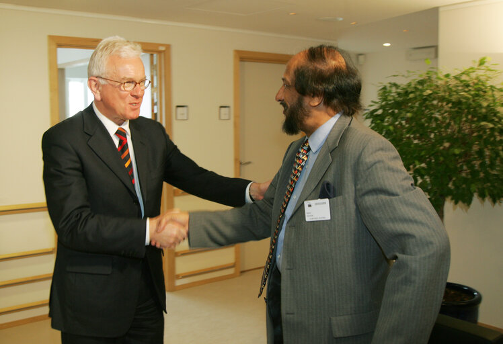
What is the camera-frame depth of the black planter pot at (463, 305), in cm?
308.8
